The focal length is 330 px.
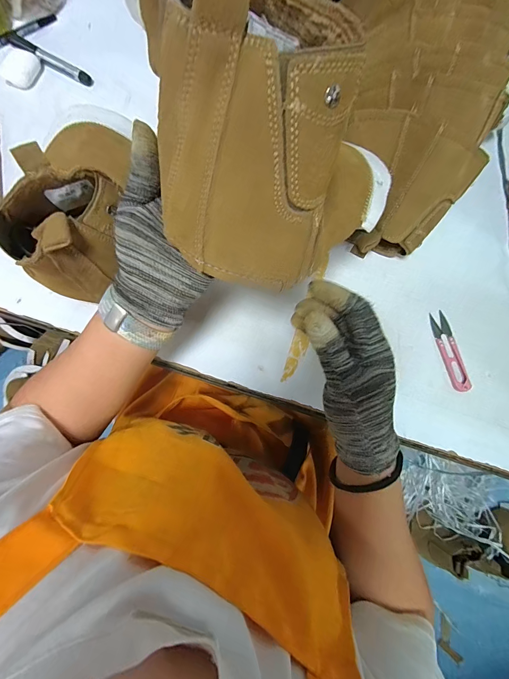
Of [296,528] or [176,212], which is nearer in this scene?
[176,212]

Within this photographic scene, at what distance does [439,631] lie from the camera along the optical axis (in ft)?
3.507

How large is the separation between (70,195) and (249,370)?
25.5 cm

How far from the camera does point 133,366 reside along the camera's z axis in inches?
11.97

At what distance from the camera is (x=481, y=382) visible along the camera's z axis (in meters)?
0.407

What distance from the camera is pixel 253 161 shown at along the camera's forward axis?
0.177 metres

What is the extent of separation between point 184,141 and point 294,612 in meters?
0.291

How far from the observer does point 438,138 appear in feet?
1.181

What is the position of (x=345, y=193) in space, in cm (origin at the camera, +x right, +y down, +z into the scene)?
(7.7, -12.4, 28.1)

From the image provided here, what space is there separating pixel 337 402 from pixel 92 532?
0.613 ft

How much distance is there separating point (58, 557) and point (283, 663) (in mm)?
136

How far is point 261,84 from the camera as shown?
157mm

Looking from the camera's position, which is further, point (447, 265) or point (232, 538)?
point (447, 265)

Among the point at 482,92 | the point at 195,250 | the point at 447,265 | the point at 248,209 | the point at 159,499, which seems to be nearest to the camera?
the point at 248,209

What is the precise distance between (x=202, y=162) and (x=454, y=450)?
1.349 ft

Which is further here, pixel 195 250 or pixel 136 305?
pixel 136 305

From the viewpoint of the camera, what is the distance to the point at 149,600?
0.584ft

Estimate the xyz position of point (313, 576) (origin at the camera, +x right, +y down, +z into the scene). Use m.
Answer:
(0.043, 0.172, 0.241)

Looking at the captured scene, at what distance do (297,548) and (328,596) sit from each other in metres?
0.035

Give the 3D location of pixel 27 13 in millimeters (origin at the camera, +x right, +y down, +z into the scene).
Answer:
(-344, -496, 505)

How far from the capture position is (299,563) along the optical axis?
0.802ft

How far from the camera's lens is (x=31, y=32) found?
0.504 meters

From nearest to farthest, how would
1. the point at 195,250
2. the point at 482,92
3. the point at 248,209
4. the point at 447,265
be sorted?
the point at 248,209 < the point at 195,250 < the point at 482,92 < the point at 447,265
